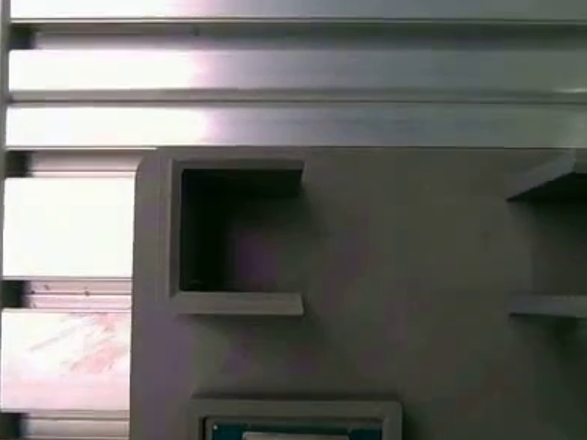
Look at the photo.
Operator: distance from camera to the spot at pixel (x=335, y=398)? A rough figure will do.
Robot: It's 17 centimeters away.
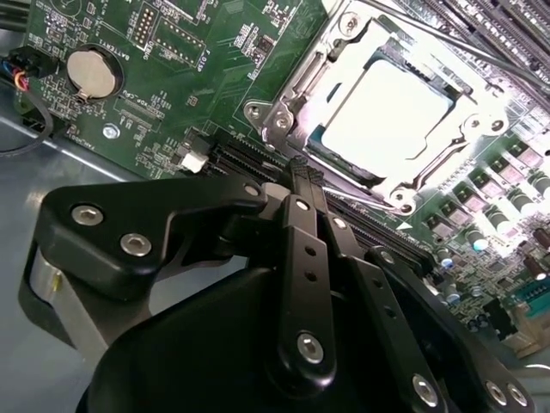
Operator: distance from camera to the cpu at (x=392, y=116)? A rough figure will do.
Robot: It's 14 centimeters away.
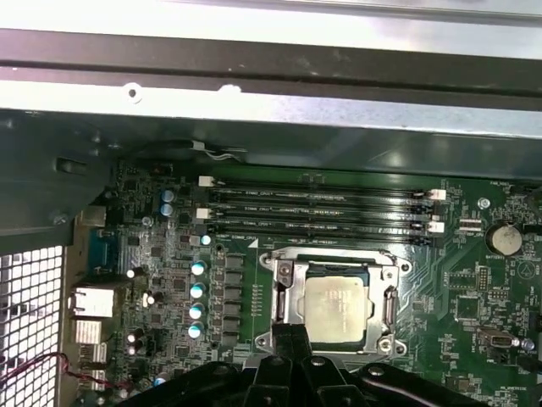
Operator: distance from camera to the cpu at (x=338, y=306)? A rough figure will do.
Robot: It's 22 centimeters away.
